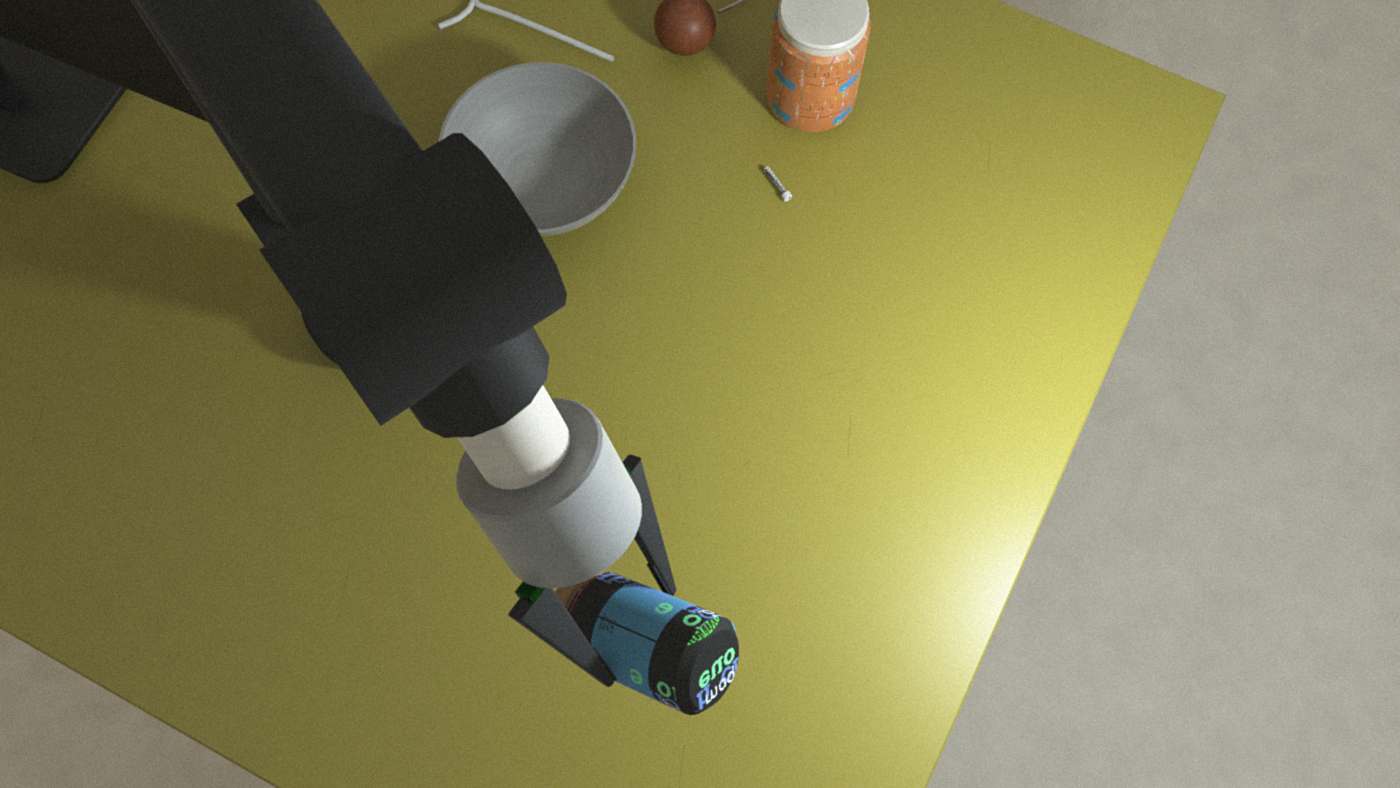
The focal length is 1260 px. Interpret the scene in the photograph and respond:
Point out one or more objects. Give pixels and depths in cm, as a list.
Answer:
- jar [655,640]: 73.5 cm
- ball [684,26]: 123.5 cm

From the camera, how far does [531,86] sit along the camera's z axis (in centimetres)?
122.3

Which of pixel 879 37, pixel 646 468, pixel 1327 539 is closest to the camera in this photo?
pixel 646 468

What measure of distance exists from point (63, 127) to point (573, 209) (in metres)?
0.511

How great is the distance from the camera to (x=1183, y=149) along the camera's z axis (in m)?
1.253

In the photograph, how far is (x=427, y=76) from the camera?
127.6cm

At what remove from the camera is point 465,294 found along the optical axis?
21.00 inches

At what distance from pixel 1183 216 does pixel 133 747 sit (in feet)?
6.070

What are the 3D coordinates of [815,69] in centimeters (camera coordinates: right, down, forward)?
(10.6, -29.7, 115.4)

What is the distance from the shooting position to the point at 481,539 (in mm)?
1104

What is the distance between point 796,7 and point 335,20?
0.490m

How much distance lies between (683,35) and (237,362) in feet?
1.730

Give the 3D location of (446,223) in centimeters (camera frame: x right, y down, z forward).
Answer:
(-10.6, -7.1, 52.8)

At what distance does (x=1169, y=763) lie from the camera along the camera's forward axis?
1815mm

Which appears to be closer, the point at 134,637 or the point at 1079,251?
the point at 134,637

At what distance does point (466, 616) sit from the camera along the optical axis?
108.0 cm

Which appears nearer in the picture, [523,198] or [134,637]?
[134,637]

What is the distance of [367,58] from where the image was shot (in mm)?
1283
